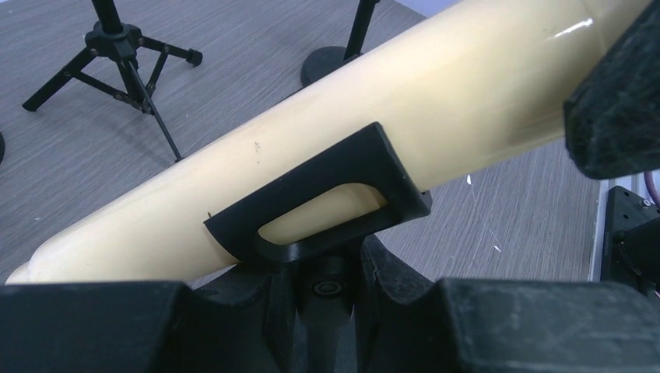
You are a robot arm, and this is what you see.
Measured in 3D, the distance from the spot at pixel [51, 68] to the spot at pixel [517, 276] is 20 inches.
The image puts the spot at pixel [35, 150] at a depth of 11 inches.
Of the spot at pixel [84, 275] and the spot at pixel [51, 68], the lower depth value goes to the spot at pixel [84, 275].
